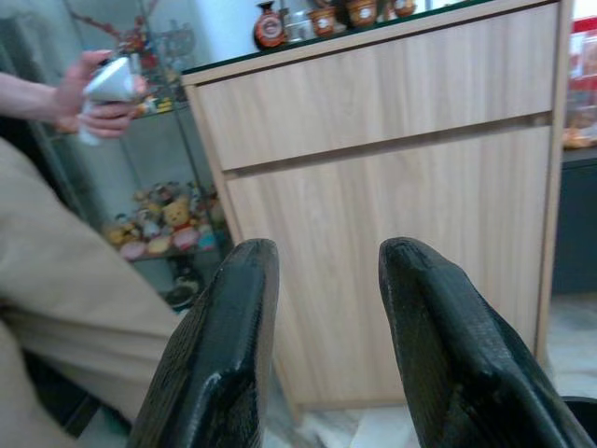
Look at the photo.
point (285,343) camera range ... 82.7 centimeters.
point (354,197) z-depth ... 66.3 centimeters.
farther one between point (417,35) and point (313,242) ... Point (313,242).
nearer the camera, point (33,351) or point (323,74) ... Point (33,351).
